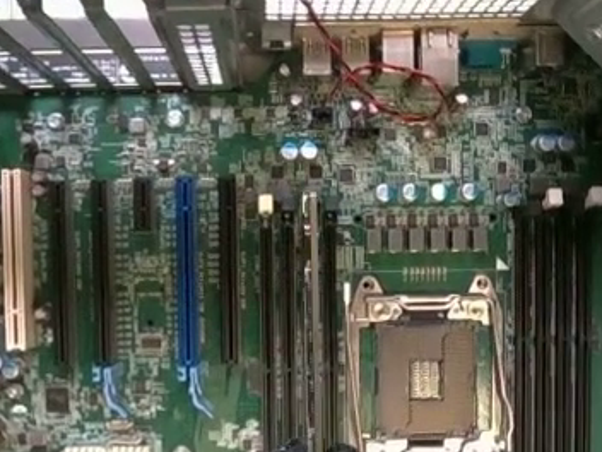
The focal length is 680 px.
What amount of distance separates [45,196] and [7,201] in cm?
1.7

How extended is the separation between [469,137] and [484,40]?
0.148ft

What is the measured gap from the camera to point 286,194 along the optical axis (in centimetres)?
31.7

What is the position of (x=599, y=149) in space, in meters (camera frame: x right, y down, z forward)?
(0.145, -0.037, 0.341)

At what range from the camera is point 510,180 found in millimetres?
338

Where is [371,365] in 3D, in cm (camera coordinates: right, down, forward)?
(3.4, 6.9, 32.8)

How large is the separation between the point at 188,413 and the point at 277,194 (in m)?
0.116

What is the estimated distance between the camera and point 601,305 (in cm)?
33.7

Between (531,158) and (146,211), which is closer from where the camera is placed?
(146,211)

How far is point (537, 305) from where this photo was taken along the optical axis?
1.094 ft

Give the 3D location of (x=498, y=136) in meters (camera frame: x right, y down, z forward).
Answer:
(0.096, -0.043, 0.339)

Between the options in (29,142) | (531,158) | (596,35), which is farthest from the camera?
(531,158)

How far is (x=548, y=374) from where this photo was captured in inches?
13.05

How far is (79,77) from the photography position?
11.94 inches

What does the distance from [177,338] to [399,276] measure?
0.369 ft

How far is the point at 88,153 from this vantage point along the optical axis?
327mm

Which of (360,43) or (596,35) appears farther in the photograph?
(360,43)

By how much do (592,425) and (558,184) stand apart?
4.72 inches

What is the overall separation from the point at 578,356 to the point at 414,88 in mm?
154

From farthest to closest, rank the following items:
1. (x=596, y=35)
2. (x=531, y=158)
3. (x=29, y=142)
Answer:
(x=531, y=158) > (x=29, y=142) > (x=596, y=35)

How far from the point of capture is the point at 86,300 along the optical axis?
0.322 metres

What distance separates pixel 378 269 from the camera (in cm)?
33.2

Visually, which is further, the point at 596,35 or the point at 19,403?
the point at 19,403
